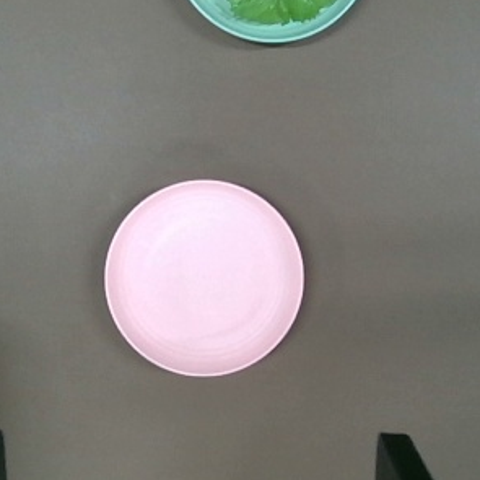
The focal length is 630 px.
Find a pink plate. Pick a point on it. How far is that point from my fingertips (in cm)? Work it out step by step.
Where the fingertips would meet: pixel (190, 471), depth: about 16.4 cm
Pink plate: pixel (204, 267), depth: about 65.2 cm
Forward = object depth - fingertip depth = 65.2 - 16.4 = 48.8 cm
Right of the fingertips: about -1.6 cm
Down from the fingertips: about -2.7 cm
Distance = sqrt(forward^2 + right^2 + down^2) = sqrt(48.8^2 + (-1.6)^2 + (-2.7)^2) = 48.9 cm
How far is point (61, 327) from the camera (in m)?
0.659
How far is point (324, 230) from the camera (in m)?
0.653
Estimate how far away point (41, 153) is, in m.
0.638
